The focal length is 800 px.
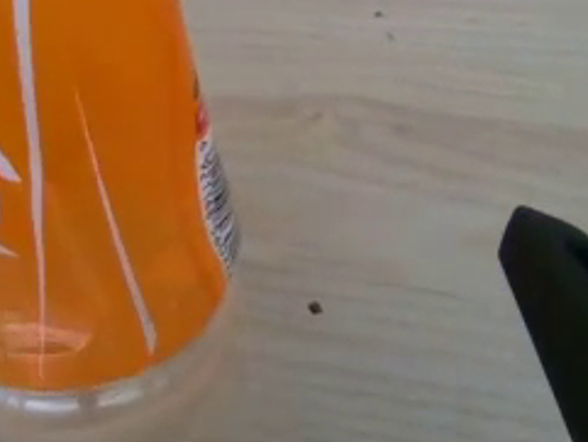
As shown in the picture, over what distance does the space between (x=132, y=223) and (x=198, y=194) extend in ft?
0.046

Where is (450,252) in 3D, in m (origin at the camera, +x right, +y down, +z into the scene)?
(0.036, 0.008, 0.199)

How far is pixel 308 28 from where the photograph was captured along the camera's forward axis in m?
0.273

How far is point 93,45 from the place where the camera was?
104mm

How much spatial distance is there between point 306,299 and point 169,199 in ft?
0.222

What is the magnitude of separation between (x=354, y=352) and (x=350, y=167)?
0.205ft

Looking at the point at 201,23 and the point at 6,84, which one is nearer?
the point at 6,84

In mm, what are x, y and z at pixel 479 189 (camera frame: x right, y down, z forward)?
(45, -8, 216)

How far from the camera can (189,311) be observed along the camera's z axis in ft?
0.461

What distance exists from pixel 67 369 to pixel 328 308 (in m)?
0.069

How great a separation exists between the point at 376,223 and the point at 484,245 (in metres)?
0.025

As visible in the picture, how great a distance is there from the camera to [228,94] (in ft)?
0.804

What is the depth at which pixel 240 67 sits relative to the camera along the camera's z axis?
0.841 feet

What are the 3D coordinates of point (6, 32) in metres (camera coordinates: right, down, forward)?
(-0.037, -0.024, 0.098)

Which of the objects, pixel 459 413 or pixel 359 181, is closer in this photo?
pixel 459 413

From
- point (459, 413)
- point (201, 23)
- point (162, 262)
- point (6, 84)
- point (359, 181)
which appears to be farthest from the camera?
point (201, 23)

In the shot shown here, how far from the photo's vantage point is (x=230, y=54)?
261mm

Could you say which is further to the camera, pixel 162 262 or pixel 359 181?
pixel 359 181

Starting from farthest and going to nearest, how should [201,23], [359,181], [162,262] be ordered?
[201,23]
[359,181]
[162,262]

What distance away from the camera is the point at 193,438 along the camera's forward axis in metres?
0.158

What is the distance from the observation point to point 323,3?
0.933 ft

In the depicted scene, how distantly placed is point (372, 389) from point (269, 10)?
0.514 ft

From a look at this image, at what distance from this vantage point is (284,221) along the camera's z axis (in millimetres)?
205
